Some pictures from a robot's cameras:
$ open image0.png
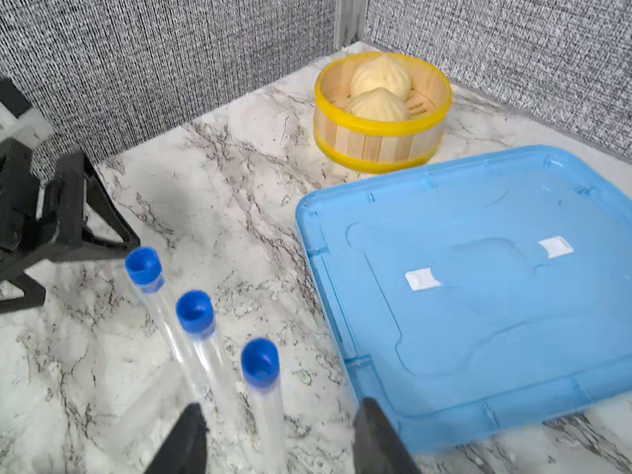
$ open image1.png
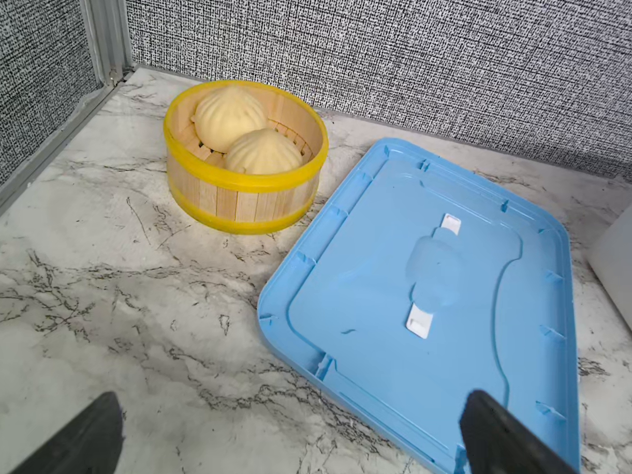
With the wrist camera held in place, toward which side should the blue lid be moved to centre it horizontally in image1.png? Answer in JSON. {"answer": "left"}
